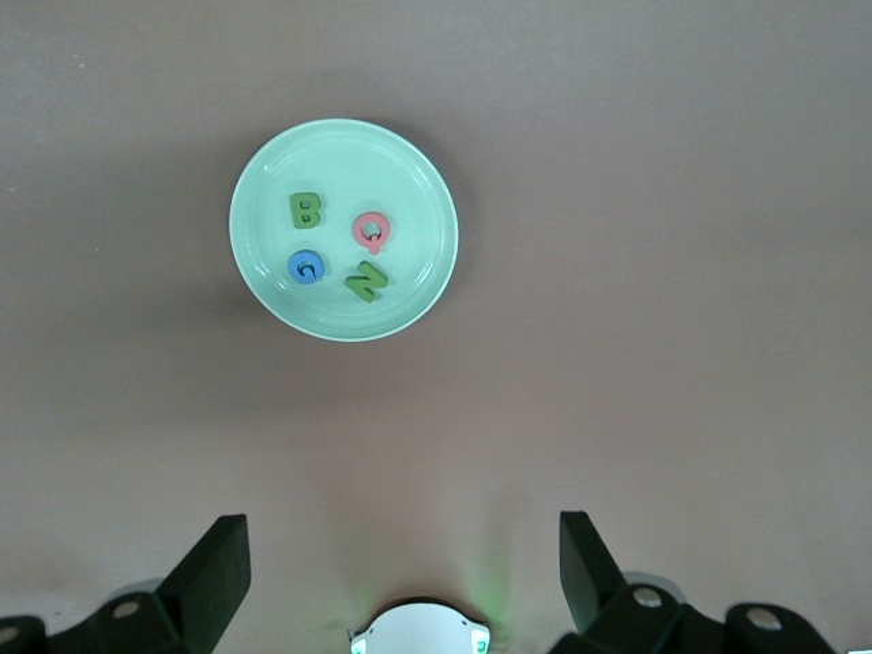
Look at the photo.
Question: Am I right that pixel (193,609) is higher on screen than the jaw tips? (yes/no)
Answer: no

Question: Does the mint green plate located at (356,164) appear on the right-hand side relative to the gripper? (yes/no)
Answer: no

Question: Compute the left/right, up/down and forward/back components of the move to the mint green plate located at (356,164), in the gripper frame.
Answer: 0.058 m to the left; 0.167 m up; 0.312 m forward

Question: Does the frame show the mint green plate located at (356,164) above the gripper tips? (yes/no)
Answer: yes

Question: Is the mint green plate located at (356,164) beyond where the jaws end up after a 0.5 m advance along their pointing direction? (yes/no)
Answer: no

